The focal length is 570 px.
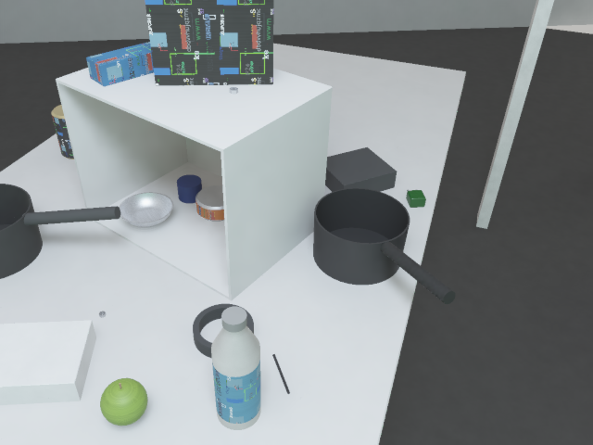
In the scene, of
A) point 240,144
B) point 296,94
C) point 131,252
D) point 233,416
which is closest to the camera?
point 233,416

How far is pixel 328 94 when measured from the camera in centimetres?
96.2

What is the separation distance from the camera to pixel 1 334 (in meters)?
0.831

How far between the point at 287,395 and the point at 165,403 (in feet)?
0.564

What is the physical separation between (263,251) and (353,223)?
0.223 m

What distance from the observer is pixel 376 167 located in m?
1.239

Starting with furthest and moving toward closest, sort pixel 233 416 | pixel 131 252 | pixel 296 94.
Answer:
pixel 131 252
pixel 296 94
pixel 233 416

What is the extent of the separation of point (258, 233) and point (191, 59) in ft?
1.000

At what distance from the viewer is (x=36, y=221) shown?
971 mm

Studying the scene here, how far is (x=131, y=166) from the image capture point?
3.824ft

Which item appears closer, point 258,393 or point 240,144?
point 258,393

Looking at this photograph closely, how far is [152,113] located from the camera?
0.865 meters

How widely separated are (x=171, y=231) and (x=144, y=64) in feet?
1.034

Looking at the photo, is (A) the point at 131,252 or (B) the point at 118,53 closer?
(B) the point at 118,53

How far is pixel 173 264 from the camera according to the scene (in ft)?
3.346

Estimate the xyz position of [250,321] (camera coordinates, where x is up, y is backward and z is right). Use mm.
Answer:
(-155, -891, -72)

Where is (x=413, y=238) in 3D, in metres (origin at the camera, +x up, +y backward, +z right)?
(-0.032, -1.111, 0.230)

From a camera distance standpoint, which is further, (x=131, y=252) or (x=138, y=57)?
(x=131, y=252)

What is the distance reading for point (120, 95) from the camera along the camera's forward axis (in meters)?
0.915

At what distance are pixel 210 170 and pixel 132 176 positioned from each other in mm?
175

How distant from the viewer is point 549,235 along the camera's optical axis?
2491 millimetres

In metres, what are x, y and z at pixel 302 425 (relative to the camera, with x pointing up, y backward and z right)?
(-0.277, -0.772, 0.008)

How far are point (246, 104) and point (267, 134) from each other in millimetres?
79
